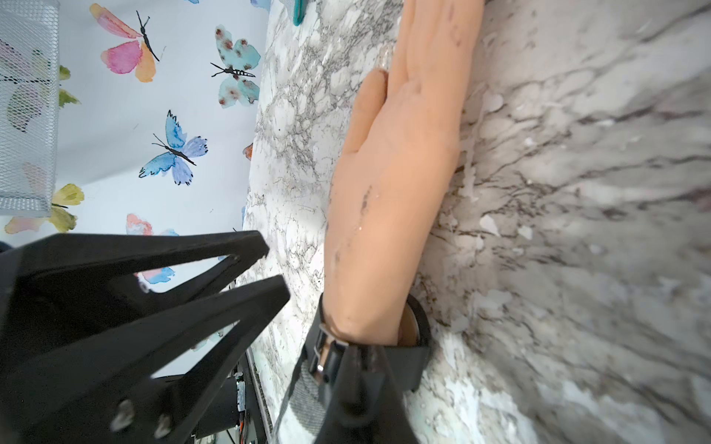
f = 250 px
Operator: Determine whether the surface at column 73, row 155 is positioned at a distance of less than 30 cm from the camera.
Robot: no
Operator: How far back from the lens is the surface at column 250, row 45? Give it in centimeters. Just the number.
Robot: 56.7
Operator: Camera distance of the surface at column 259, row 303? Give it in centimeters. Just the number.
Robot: 11.4
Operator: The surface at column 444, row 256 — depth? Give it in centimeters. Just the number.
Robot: 11.9
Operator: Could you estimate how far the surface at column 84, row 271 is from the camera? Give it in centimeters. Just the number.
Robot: 8.1
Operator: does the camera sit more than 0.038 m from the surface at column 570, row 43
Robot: yes
